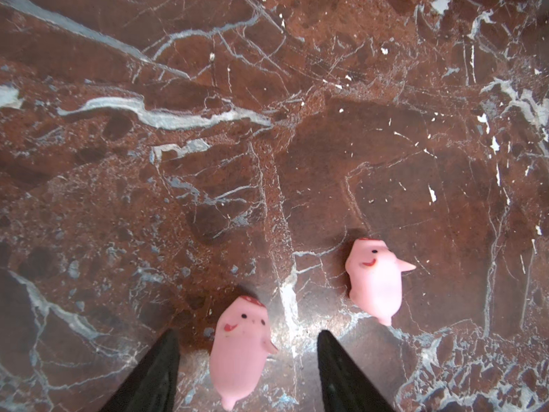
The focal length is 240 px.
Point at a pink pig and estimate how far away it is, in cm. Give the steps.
Location: (243, 346)
Edges: (214, 338), (263, 368)
Apparent size = sqrt((263 - 214)**2 + (368 - 338)**2) = 57 px
True size ~ 2.9 cm
Distance = focal length * true size / apparent size = 240 * 2.9 / 57 = 12.2 cm
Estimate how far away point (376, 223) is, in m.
0.18
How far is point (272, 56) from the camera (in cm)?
16.7
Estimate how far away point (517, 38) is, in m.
0.22
